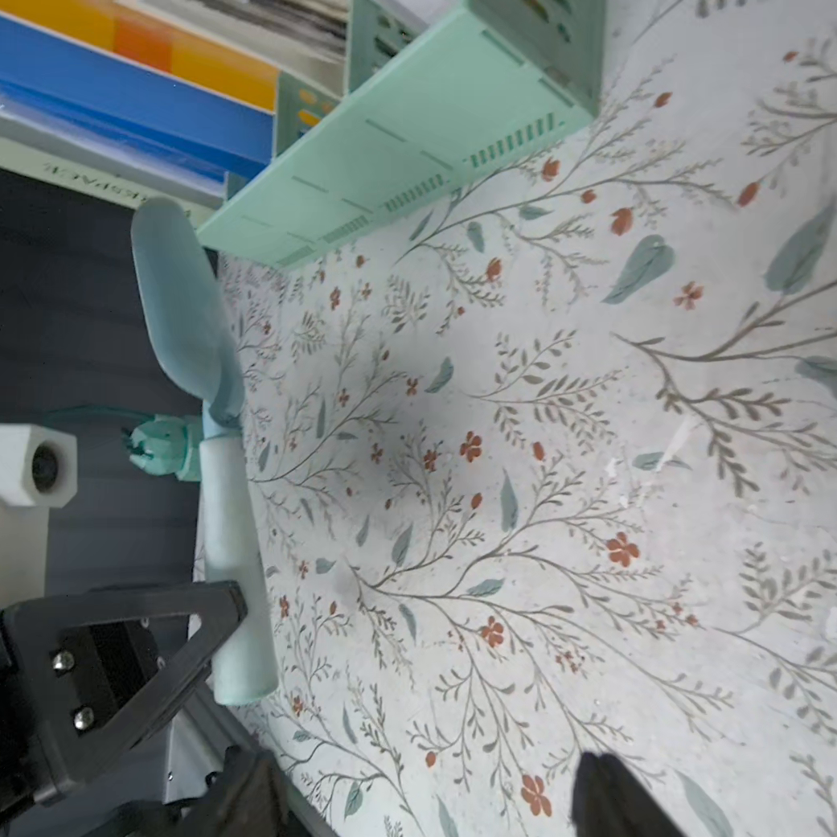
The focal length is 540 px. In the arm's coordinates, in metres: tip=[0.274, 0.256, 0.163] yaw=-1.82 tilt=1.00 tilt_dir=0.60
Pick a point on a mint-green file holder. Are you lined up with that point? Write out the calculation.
Mint-green file holder: pixel (489, 88)
Going straight down, the gripper lands at: (758, 663)
Gap right in the picture ≈ -0.077 m
Gap up in the picture ≈ 0.229 m
Picture right, in the arm's axes = (cos(yaw), sin(yaw)) = (cos(-1.82), sin(-1.82)) = (-0.247, -0.969)
Picture up, in the arm's axes = (-sin(yaw), cos(yaw)) = (0.969, -0.247)
Move = gap right · picture right + gap up · picture up = -0.077 · (-0.247, -0.969) + 0.229 · (0.969, -0.247) = (0.241, 0.018) m
Goal = tip + move = (0.274, 0.256) + (0.241, 0.018) = (0.515, 0.274) m
Distance to move = √(0.241² + 0.018²) = 0.242 m
Lined up (within 0.02 m)? 0.242 ≥ 0.02, so no
